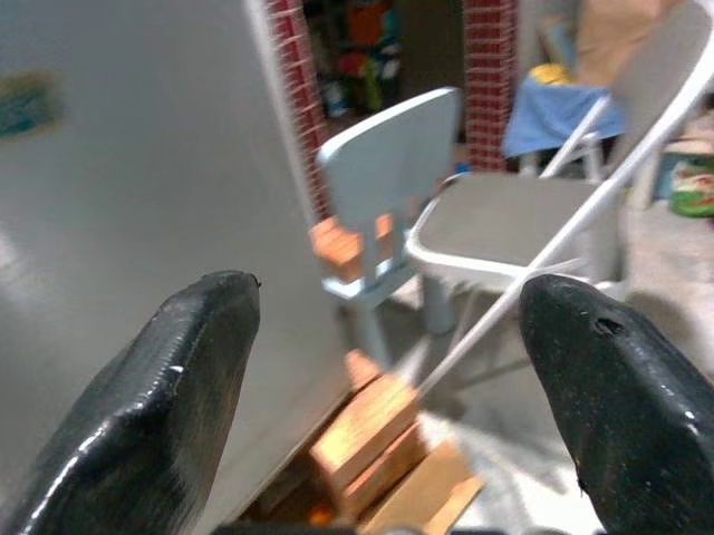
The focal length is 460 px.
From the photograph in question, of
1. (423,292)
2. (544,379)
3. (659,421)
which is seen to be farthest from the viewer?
(423,292)

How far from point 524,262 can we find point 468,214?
184 mm

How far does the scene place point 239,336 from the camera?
8.6 centimetres

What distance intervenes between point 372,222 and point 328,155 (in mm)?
188

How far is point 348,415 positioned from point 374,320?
0.755 feet

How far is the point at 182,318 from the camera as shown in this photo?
7.0 centimetres

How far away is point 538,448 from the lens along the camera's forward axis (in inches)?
34.69

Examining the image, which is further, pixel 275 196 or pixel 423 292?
pixel 423 292

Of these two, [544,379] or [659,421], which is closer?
[659,421]

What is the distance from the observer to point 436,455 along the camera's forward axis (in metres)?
0.834

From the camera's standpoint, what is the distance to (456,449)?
2.775 ft

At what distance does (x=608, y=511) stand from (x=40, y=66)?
0.460 meters

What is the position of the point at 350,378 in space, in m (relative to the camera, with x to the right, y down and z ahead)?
(-0.016, 0.199, 0.814)

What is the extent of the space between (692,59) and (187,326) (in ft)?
2.258

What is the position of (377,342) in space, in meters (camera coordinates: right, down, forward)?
(0.039, 0.164, 0.989)

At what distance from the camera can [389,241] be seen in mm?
940

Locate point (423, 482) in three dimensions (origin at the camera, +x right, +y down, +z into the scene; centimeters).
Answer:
(11.5, 38.6, 81.1)

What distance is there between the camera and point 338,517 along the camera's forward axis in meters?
0.827

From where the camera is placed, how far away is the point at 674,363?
0.066m

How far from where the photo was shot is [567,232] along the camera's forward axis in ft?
2.091

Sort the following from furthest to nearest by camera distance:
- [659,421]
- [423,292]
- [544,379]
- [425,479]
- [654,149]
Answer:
[423,292]
[425,479]
[654,149]
[544,379]
[659,421]

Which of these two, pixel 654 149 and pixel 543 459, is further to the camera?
pixel 543 459

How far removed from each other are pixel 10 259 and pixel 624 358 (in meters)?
0.457
